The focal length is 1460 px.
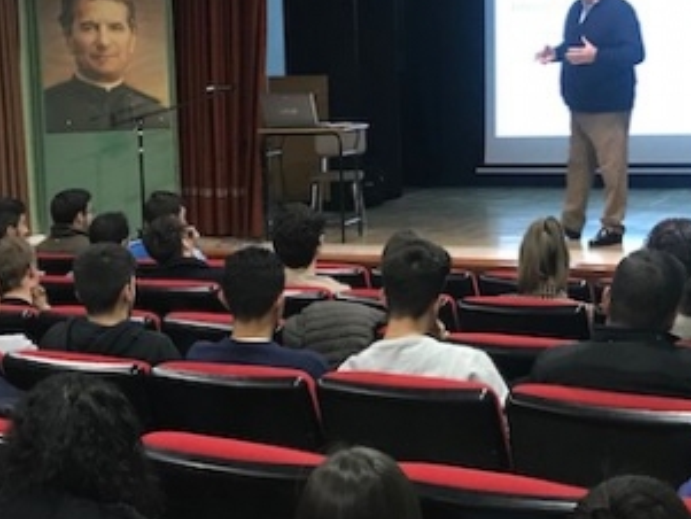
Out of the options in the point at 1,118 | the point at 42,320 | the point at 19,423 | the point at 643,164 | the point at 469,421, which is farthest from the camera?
the point at 643,164

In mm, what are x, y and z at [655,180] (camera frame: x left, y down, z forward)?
(-2395, -607, 11466)

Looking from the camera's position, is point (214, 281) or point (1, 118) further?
point (1, 118)

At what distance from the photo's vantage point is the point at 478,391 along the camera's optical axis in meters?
3.04

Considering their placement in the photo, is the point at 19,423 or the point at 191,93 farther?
the point at 191,93

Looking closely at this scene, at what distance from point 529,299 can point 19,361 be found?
1.82 meters

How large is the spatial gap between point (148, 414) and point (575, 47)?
5.14 metres

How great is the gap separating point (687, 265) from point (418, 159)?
762 centimetres

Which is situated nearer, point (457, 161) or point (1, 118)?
point (1, 118)

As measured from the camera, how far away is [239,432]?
3338 mm

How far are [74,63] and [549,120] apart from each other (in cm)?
370

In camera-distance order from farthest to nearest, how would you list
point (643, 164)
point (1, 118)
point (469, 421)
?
point (643, 164) → point (1, 118) → point (469, 421)

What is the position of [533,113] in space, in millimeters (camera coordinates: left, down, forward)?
(-1420, -1096, 11211)

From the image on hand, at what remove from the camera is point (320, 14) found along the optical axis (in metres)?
11.2

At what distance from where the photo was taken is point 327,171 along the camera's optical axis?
32.2 ft

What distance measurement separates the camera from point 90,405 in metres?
2.27

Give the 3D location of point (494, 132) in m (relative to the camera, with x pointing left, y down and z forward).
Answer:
(-1.17, -1.00, 11.65)

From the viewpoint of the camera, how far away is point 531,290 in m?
5.12

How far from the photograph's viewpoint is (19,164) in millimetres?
9385

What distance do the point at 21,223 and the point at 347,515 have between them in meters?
5.30

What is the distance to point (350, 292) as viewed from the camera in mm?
5372

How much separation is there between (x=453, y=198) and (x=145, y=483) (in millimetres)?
8954

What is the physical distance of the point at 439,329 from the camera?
163 inches
